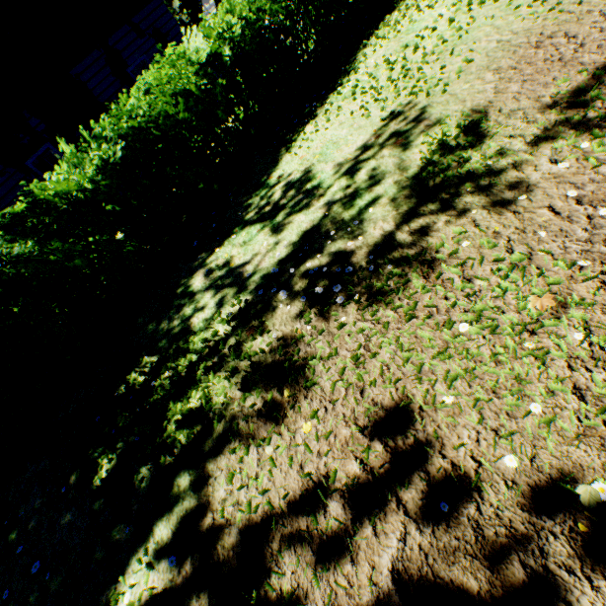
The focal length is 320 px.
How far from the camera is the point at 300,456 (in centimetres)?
286

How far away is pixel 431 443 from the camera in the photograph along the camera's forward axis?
7.94 feet

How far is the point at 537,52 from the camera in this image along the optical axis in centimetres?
429

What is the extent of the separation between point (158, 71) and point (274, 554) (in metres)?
8.68

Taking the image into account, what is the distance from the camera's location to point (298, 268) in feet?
14.0

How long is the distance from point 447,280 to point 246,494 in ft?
8.99

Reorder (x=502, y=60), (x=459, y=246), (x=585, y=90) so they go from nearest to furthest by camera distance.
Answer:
(x=459, y=246), (x=585, y=90), (x=502, y=60)

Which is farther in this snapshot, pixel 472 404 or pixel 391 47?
pixel 391 47

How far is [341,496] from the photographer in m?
2.54

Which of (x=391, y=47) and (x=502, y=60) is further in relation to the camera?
(x=391, y=47)

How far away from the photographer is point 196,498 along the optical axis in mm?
3109

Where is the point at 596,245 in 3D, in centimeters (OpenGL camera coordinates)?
(239, 47, -261)

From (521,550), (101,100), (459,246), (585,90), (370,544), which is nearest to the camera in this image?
(521,550)

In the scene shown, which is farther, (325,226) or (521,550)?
(325,226)

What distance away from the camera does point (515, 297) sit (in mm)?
2643

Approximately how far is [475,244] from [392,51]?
5.97m

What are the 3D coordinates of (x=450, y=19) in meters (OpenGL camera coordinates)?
(2.80, 5.38, -5.95)

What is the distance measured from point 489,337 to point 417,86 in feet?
15.9

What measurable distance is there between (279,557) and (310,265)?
3.00m

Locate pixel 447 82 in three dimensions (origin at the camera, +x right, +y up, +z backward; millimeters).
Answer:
(2275, 3476, -4954)

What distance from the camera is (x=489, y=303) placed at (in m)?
2.72

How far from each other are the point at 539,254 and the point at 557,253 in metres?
0.12

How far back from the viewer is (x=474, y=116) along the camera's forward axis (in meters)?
4.24
